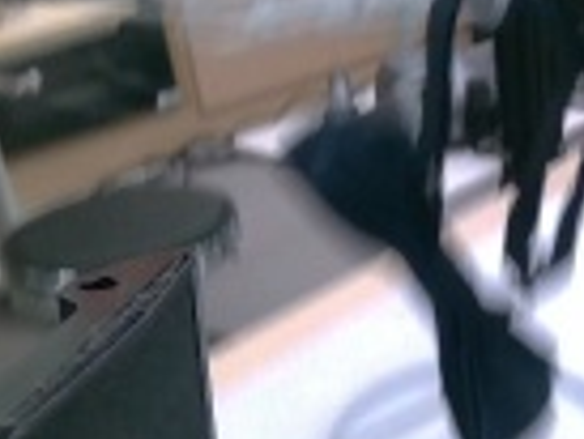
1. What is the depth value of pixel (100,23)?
168 cm
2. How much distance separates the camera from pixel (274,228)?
241 cm
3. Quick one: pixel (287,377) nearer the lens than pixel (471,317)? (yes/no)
No
